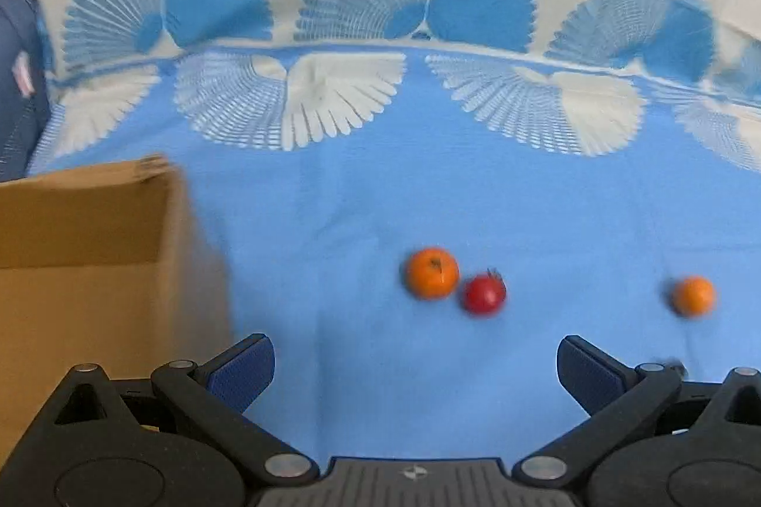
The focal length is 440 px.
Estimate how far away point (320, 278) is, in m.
0.323
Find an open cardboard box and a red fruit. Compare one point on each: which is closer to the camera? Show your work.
Open cardboard box: at (80, 264), depth ≈ 26.1 cm
Red fruit: at (483, 293), depth ≈ 30.8 cm
Compare the depths: 26.1 < 30.8
Closer: open cardboard box
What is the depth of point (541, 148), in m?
0.415
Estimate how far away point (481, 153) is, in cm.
40.2
